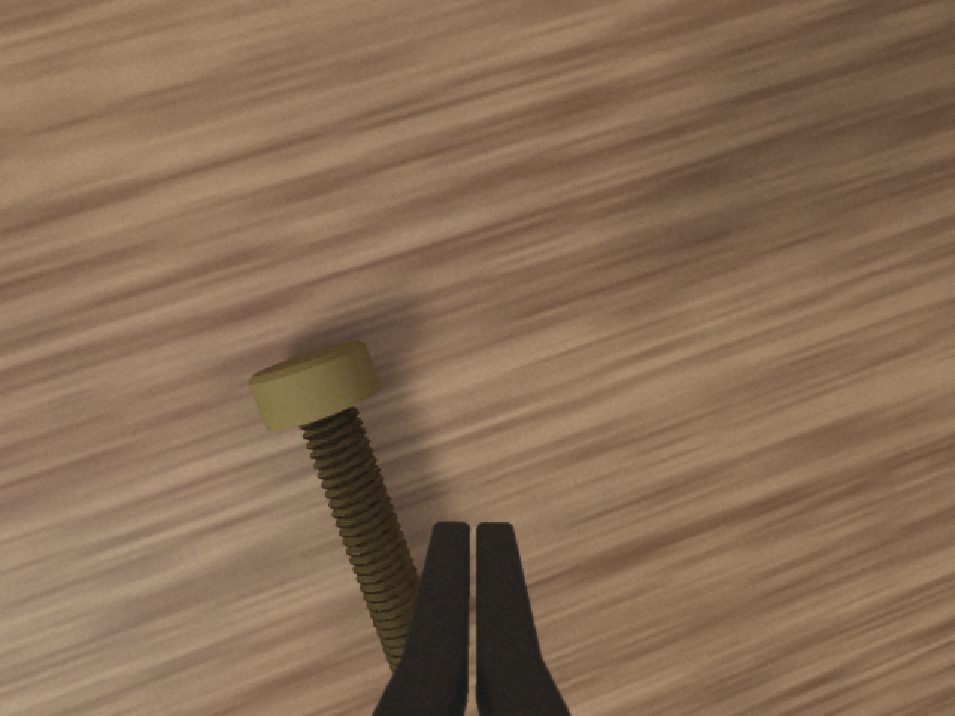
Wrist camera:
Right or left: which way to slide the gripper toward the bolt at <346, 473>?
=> Left
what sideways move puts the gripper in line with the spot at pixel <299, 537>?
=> Left: 5.1 cm
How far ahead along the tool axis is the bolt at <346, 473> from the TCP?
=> 5.0 cm
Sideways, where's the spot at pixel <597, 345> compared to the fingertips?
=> Right: 3.7 cm
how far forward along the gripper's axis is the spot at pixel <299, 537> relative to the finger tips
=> 6.2 cm
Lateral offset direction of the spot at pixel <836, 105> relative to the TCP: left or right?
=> Right
